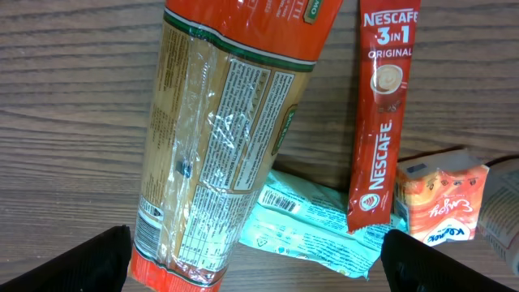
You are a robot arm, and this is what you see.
In the gripper's frame, the packet @ (388, 16) sits relative to its pointing line, up or down, at 7.6 cm up.
The gripper's remaining advance to be level with the packet @ (388, 16) is 8.2 cm.
Taken left-right from the claw, the packet @ (388, 16) is located 6.8 cm right.
